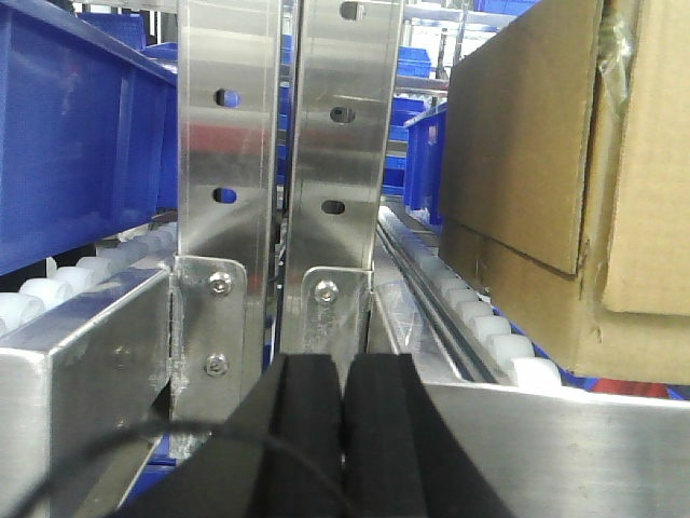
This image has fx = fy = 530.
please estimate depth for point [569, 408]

around 7.4 inches

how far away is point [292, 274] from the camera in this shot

around 11.0 inches

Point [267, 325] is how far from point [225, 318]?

around 2.6 inches

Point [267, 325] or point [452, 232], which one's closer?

point [267, 325]

